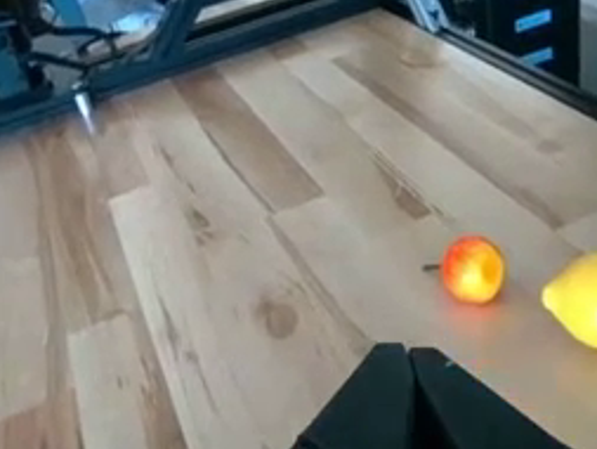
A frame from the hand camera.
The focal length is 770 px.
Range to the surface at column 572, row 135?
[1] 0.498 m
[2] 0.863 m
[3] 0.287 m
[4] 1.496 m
[1]
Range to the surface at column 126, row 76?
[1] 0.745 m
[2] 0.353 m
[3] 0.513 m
[1]
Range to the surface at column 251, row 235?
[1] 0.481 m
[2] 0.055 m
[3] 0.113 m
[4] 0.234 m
[1]
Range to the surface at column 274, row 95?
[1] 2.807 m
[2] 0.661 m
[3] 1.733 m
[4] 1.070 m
[2]
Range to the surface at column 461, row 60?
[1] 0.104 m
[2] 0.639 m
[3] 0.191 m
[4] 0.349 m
[2]
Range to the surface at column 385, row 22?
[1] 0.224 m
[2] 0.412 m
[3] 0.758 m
[3]
